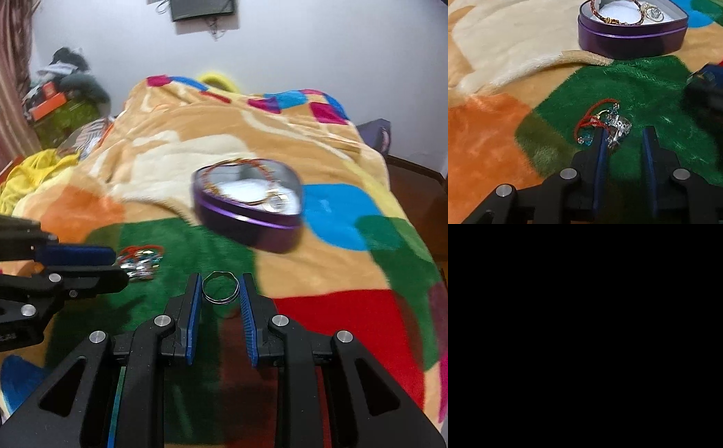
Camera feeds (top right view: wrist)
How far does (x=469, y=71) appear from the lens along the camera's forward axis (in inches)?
7.14

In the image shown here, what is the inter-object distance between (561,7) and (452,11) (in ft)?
0.484

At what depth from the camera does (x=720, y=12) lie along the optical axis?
0.230 metres

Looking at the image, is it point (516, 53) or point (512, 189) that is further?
point (516, 53)

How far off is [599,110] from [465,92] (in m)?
0.116

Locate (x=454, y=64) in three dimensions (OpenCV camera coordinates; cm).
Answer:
(-13.5, -4.1, 18.4)

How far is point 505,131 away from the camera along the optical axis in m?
0.144

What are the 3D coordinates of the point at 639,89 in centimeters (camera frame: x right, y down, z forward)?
(4.2, -1.8, 16.5)

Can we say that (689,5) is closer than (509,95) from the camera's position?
No

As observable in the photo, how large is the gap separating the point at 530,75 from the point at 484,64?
0.053m

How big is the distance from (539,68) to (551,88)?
21mm

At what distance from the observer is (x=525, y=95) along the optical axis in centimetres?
16.6

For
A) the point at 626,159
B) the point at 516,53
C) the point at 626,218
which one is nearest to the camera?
the point at 626,218

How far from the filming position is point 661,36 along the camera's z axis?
163 millimetres

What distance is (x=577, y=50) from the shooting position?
176 mm

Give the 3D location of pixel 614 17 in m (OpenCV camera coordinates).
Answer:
(0.025, -0.089, 0.187)

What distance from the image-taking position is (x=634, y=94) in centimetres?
16.3

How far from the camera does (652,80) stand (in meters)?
0.167

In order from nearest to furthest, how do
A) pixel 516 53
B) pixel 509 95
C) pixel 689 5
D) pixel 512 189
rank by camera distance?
1. pixel 512 189
2. pixel 509 95
3. pixel 516 53
4. pixel 689 5

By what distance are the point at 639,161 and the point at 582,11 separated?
0.128 metres

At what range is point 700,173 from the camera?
12.7 cm

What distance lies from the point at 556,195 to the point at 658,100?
0.381ft

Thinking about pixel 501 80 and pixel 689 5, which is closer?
pixel 501 80
